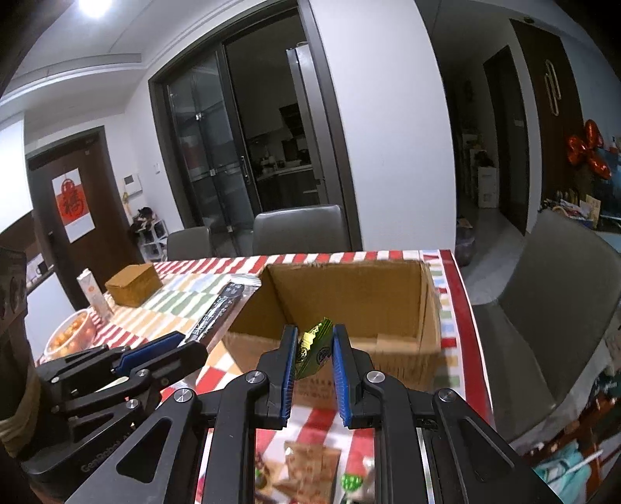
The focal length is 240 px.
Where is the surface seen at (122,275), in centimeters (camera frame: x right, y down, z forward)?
(-75.7, 3.1, 72.4)

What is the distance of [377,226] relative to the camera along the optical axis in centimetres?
140.3

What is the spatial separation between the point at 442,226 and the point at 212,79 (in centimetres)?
192.1

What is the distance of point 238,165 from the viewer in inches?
63.48

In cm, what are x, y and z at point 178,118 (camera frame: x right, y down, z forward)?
(-116.6, -127.7, 152.2)

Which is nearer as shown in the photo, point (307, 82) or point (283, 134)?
point (307, 82)

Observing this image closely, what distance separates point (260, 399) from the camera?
0.070 meters

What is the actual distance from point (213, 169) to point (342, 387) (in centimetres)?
199.0

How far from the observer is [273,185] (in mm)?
3553

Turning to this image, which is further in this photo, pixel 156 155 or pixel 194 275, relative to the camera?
pixel 156 155

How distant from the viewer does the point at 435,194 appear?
3.880 ft

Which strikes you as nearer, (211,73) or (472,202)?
(211,73)

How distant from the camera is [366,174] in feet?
4.132

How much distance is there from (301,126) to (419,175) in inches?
111.79

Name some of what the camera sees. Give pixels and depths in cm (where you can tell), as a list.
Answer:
- small green candy packet (312, 349): 11.1 cm
- small brown box (134, 287): 65.0 cm
- carton (93, 295)

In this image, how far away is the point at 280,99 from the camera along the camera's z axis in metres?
2.954

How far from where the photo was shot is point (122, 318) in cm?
61.2

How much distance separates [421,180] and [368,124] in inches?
16.64
